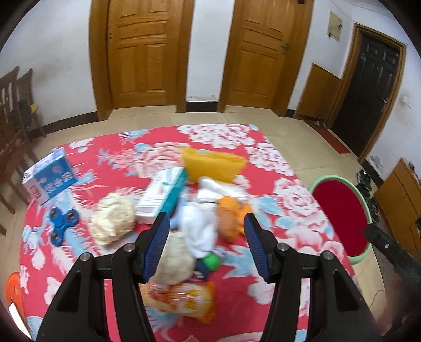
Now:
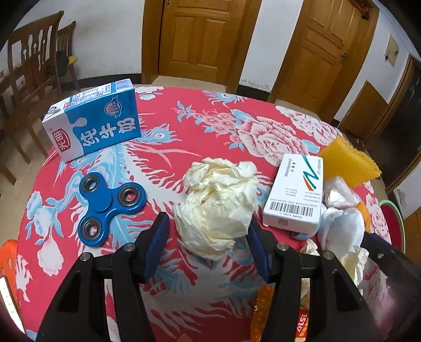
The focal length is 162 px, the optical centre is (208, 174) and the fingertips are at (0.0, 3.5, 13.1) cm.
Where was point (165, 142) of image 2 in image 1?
[90, 182]
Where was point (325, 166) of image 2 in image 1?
[188, 172]
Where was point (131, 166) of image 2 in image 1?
[73, 200]
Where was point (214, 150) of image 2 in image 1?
[116, 180]
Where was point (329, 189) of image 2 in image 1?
[199, 188]
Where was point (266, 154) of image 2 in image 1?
[152, 173]
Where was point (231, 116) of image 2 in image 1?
[134, 150]
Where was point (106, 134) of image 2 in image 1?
[58, 184]
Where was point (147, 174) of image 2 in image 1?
[80, 203]
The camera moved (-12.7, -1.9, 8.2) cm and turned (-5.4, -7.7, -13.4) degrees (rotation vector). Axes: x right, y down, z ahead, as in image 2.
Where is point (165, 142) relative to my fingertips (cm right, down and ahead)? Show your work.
In image 1: (90, 182)
Lens distortion: too large to triangulate
Estimated depth ≈ 17.8 cm
Right of the camera ≈ -5.0 cm
Down from the camera ≈ -3.6 cm
Offset = (right, down, depth) - fingertips = (-5.0, -3.6, 17.8) - (0.0, 3.5, 13.1) = (-5.0, -7.1, 4.7) cm
Between the fingers? no
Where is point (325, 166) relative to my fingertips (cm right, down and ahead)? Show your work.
In image 1: (188, 172)
Lens distortion: too large to triangulate
Estimated depth ≈ 15.1 cm
Right of the camera ≈ 13.4 cm
Down from the camera ≈ -0.9 cm
Offset = (right, down, depth) - fingertips = (13.4, -0.9, 15.1) - (0.0, 3.5, 13.1) = (13.4, -4.4, 2.0) cm
Between the fingers? no
